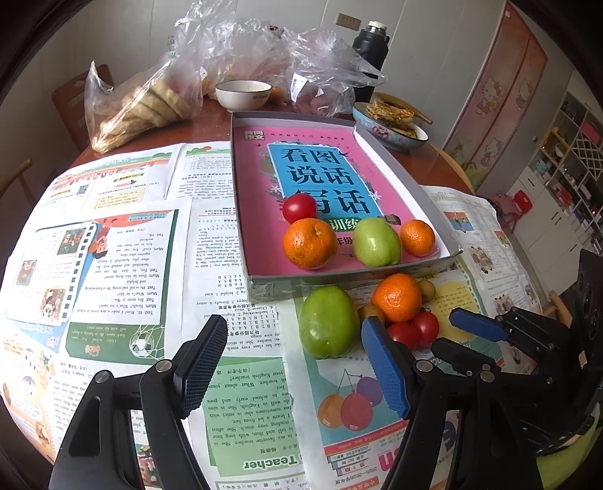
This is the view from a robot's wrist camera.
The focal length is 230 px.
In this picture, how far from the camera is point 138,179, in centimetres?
Estimated at 23.9 cm.

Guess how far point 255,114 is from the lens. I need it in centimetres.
32.0 cm from the camera.

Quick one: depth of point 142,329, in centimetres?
It's about 14.5 cm away.

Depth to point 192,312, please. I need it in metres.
Depth: 0.163 m.

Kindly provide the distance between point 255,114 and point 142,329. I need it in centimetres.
Best guess: 34.0 cm.

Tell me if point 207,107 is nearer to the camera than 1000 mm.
Yes.

